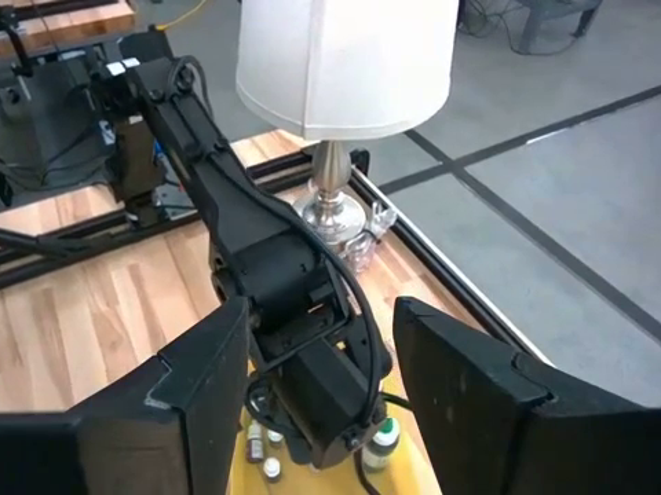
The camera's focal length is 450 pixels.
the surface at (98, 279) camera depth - 671 millimetres
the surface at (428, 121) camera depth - 2601 millimetres
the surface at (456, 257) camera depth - 1886 millimetres
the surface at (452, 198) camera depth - 2140 millimetres
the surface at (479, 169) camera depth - 2297 millimetres
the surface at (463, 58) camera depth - 3159 millimetres
